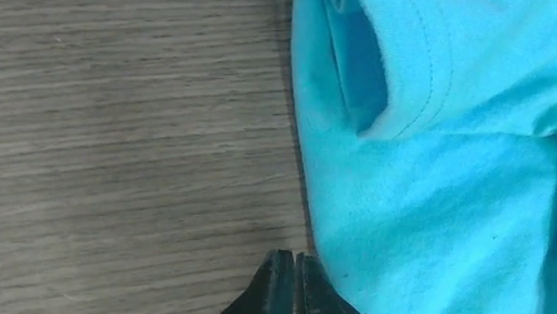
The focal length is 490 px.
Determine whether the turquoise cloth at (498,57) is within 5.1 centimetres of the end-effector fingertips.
No
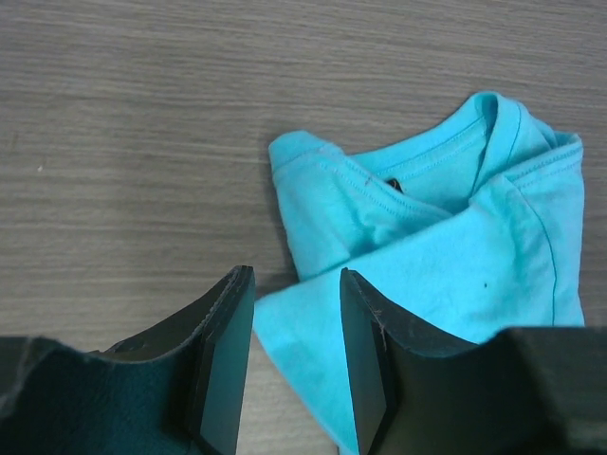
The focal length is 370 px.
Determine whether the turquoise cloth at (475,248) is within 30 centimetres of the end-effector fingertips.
Yes
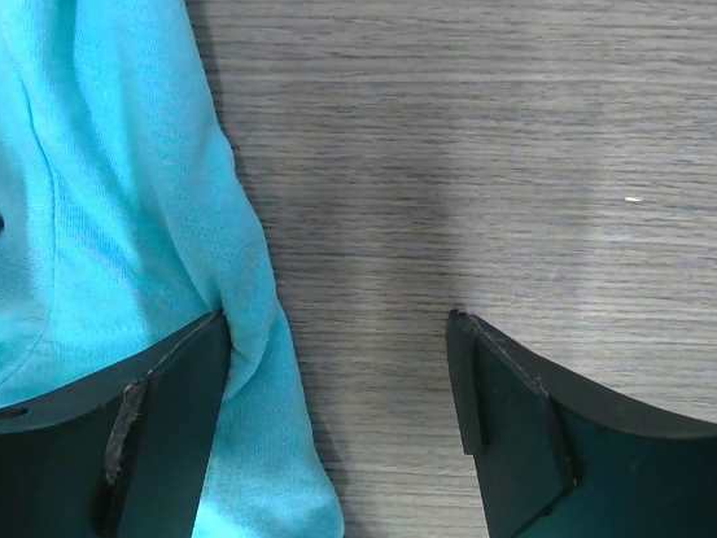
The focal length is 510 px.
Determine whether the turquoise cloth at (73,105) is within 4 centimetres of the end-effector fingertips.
No
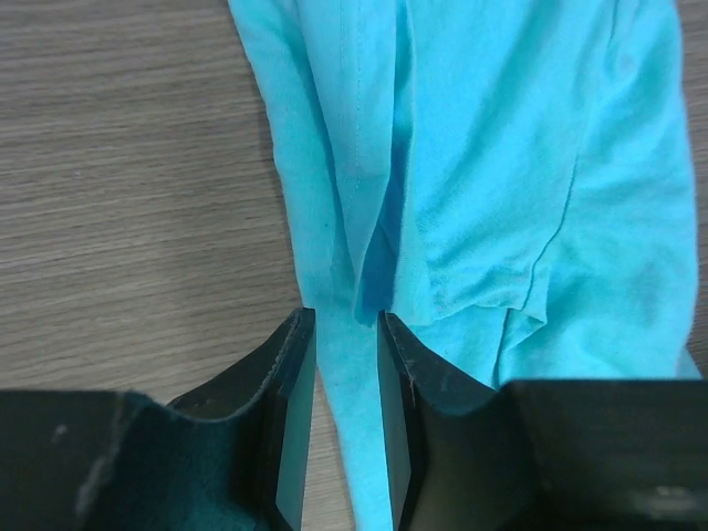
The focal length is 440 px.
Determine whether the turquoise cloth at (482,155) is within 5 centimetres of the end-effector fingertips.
No
